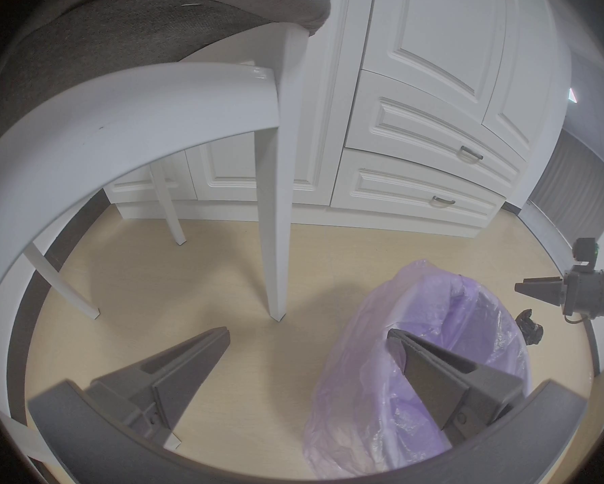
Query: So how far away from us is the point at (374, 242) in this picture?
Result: 55.7 cm.
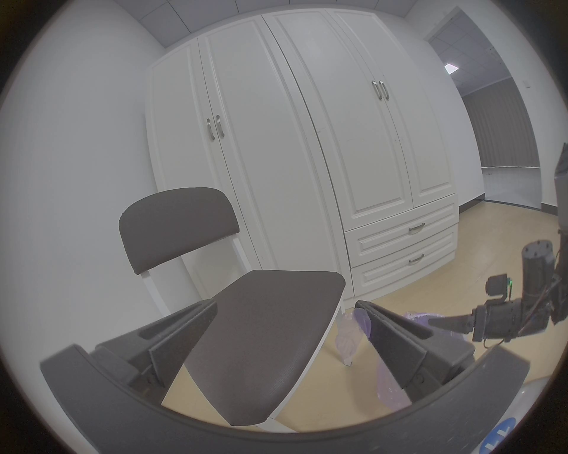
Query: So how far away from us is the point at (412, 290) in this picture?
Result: 65.5 cm.
